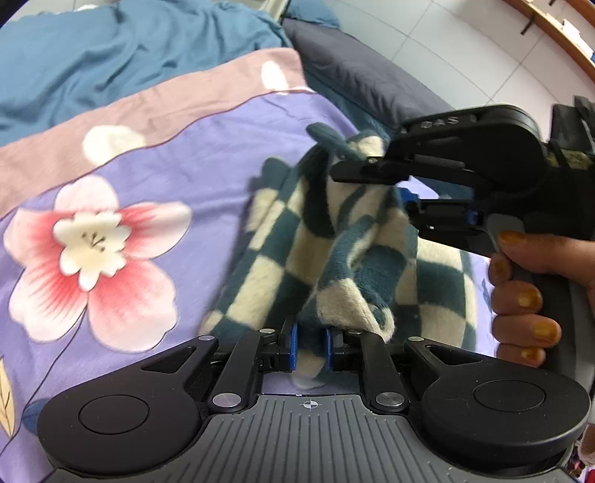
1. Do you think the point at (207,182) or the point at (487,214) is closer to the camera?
the point at (487,214)
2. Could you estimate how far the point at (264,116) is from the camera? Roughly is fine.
36 centimetres
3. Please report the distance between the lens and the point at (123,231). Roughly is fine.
19 centimetres
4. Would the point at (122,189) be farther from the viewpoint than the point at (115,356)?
yes
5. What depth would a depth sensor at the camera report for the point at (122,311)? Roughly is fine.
16 centimetres
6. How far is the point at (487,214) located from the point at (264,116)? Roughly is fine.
32 centimetres
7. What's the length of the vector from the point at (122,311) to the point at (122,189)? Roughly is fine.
12 centimetres
